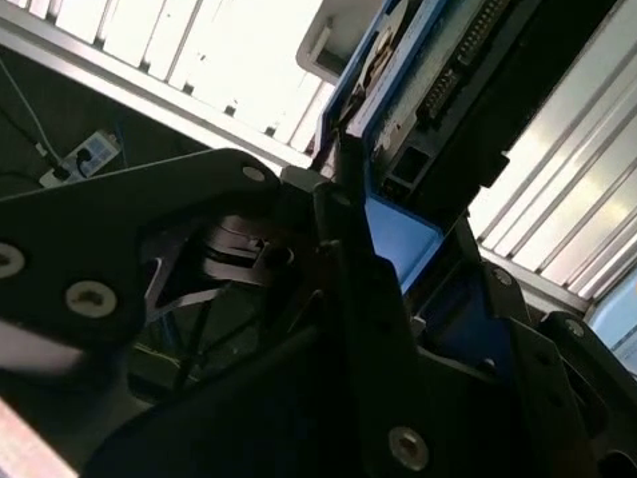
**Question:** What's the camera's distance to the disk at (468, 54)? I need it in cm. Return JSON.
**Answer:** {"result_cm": 11.0}

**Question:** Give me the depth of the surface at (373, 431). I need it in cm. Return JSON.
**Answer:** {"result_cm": 6.4}

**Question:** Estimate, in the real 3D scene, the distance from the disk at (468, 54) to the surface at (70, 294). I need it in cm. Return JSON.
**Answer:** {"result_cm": 8.8}

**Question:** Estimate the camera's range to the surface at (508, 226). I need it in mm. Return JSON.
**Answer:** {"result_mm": 531}

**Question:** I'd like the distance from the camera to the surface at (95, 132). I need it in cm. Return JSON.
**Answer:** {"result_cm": 135.4}

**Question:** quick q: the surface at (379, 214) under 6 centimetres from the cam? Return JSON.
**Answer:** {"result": false}

